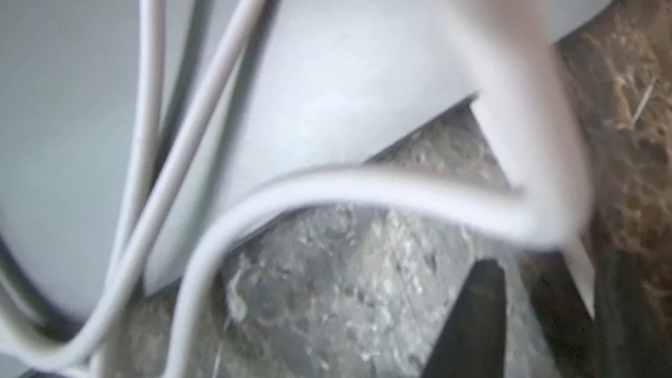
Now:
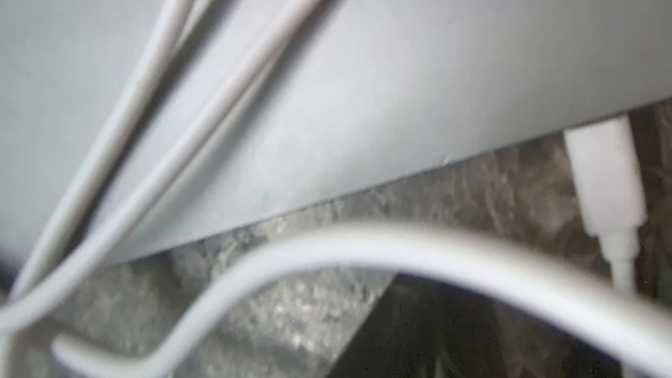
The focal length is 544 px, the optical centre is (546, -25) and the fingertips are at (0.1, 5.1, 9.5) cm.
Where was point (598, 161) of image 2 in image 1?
[503, 122]
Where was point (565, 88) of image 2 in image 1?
[455, 65]
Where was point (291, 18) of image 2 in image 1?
[223, 65]
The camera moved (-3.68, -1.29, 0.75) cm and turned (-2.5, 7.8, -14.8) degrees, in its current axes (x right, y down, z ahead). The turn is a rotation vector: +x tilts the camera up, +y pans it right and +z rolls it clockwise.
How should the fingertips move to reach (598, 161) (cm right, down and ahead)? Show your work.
Match in image 1: (503, 122)
Lens distortion: small
Without the rotation = (503, 122) rotated by (2.5, -7.8, 14.8) degrees = (395, 75)
Disparity in x = 395 − 598 = -203 px
Pixels from centre = 395 − 546 = -151 px
Depth = (focal length × move right − pixels from centre × move ahead) / disparity = (544 × (-3.68) − (-151) × 0.75) / (-203) = (-2001.92 − (-113.25)) / (-203) = -1888.67 / (-203) = 9.3 cm
Right of the camera ≈ 0.9 cm
Down from the camera ≈ 3.0 cm
Offset = (right, down, depth) − fingertips = (0.9, 3.0, 9.3) − (0.1, 5.1, 9.5) = (0.8, -2.1, -0.2) cm
Between the fingers? no
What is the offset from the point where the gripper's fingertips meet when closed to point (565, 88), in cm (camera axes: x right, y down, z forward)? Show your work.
Match in image 1: (455, 65)
Lens distortion: small
Without the rotation = (455, 65) rotated by (2.5, -7.8, 14.8) degrees = (360, 7)
Disparity in x = 360 − 565 = -205 px
Pixels from centre = 360 − 546 = -186 px
Depth = (focal length × move right − pixels from centre × move ahead) / disparity = (544 × (-3.68) − (-186) × 0.75) / (-205) = (-2001.92 − (-139.5)) / (-205) = -1862.42 / (-205) = 9.1 cm
Right of the camera = (x − centre x) × depth / focal length = (565 − 546) × 9.1 / 544 = 0.3 cm
Down from the camera = (y − centre y) × depth / focal length = (88 − (-25)) × 9.1 / 544 = 1.9 cm
Offset = (right, down, depth) − fingertips = (0.3, 1.9, 9.1) − (0.1, 5.1, 9.5) = (0.2, -3.2, -0.4) cm
Between the fingers? no
